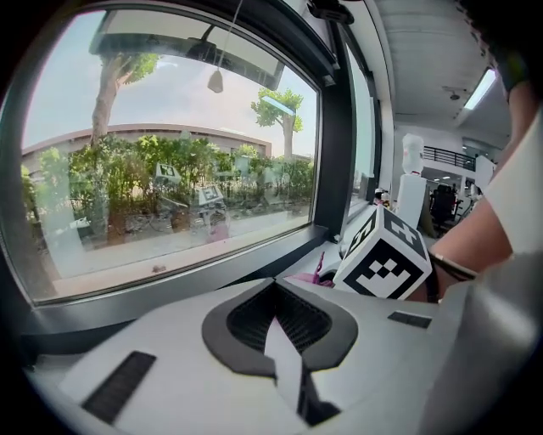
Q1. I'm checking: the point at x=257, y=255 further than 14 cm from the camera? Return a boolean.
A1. true

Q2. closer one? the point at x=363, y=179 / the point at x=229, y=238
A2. That would be the point at x=229, y=238.

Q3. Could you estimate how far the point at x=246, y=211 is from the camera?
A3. Looks like 30.6 cm.

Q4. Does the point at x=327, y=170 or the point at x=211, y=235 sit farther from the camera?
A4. It would be the point at x=327, y=170.

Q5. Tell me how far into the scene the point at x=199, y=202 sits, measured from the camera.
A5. 22.6 cm or so.

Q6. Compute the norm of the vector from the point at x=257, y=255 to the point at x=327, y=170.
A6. Roughly 37.9 cm in a straight line.

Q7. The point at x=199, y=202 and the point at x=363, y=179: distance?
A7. I'd say 156.0 cm.

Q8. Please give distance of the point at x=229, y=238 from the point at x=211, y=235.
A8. 4.4 cm or so.

